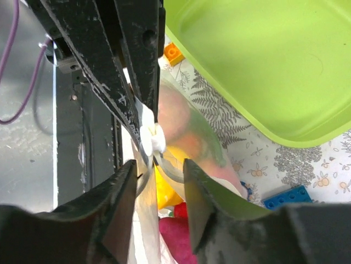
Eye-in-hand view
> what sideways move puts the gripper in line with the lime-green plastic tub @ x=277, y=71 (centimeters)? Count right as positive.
+20
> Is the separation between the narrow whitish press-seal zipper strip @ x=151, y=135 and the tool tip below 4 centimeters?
Yes
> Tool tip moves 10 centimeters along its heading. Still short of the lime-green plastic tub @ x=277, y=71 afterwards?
Yes
